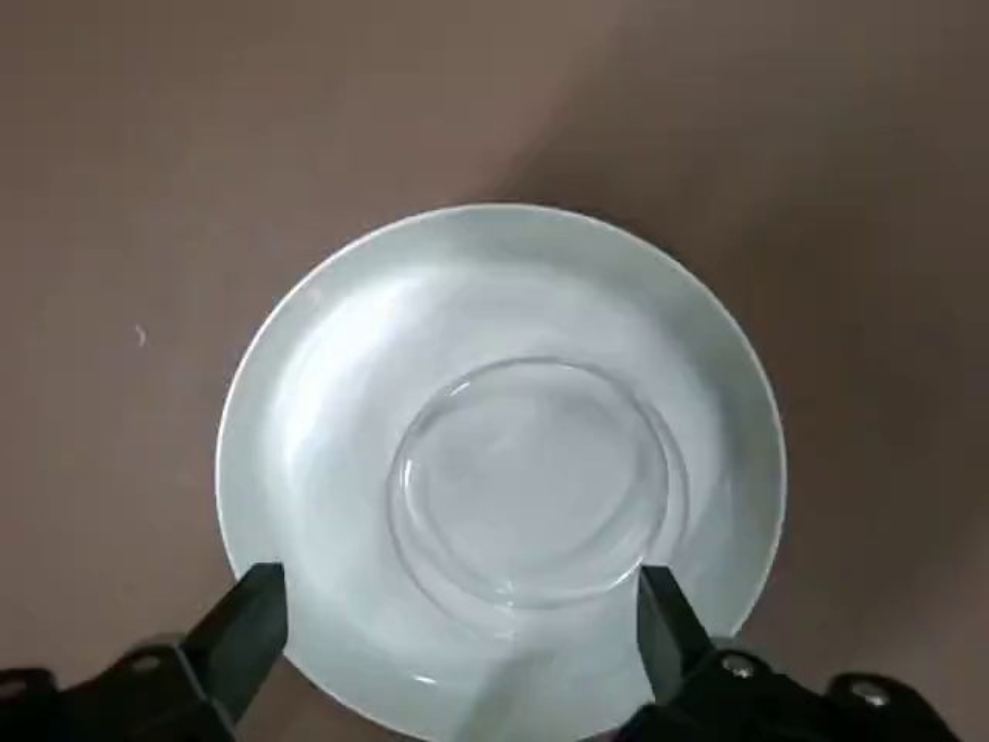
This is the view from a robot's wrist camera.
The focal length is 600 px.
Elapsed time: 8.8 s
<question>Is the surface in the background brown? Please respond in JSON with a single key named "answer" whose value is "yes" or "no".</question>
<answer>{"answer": "yes"}</answer>
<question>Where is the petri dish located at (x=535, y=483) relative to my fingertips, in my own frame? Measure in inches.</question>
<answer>right by 0.8in; up by 0.3in; forward by 2.1in</answer>
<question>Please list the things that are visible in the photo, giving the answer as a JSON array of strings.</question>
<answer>["white plate", "clear round dish", "black gripper fingers", "brown surface"]</answer>
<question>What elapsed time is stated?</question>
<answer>The stated elapsed time is 8.8 s.</answer>
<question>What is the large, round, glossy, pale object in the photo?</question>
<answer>A white plate</answer>
